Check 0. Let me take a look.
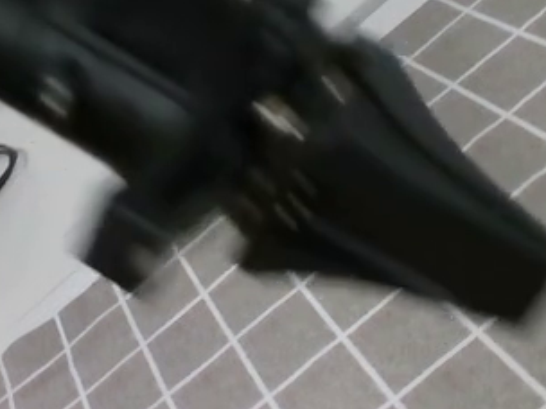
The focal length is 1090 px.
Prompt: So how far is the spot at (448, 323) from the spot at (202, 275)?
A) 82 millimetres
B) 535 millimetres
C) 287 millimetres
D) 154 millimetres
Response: D

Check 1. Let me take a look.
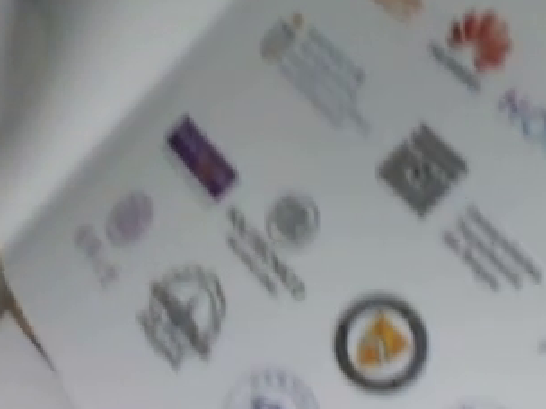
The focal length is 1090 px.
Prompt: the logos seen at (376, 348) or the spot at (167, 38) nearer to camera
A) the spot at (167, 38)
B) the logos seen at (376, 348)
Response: B

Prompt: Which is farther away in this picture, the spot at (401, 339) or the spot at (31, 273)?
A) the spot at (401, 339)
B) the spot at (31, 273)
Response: B

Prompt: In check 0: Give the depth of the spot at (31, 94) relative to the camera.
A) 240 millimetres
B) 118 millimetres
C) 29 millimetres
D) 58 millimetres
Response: A

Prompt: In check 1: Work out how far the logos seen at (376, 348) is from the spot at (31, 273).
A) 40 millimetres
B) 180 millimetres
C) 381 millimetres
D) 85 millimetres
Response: D

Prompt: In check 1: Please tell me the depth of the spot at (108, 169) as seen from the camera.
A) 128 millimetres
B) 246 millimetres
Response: B

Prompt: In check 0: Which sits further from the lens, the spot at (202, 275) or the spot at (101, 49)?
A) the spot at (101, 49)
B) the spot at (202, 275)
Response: B

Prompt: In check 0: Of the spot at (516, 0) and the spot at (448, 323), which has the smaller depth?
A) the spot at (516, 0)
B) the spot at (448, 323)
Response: B

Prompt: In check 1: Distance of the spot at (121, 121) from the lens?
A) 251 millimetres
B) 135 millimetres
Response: A

